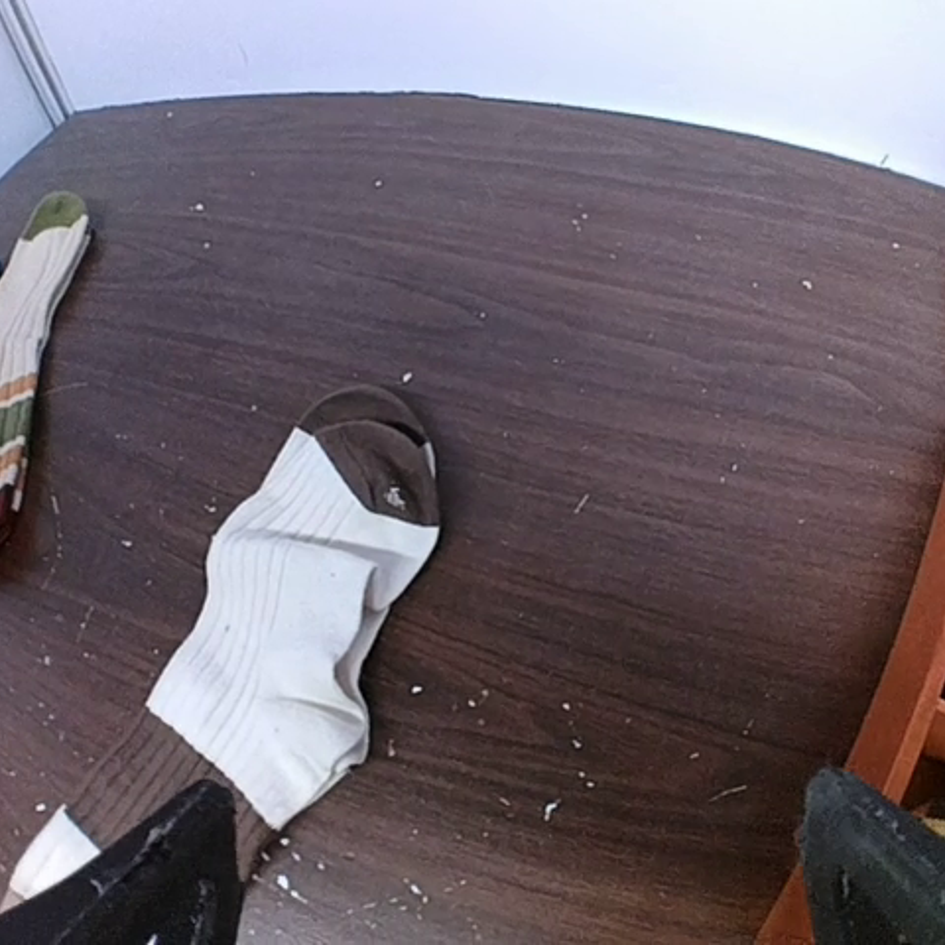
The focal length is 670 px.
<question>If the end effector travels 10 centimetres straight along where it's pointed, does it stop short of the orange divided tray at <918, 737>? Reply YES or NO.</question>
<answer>NO</answer>
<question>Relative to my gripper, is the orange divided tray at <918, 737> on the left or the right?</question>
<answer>right</answer>
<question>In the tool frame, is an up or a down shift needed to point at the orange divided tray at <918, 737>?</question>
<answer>down</answer>
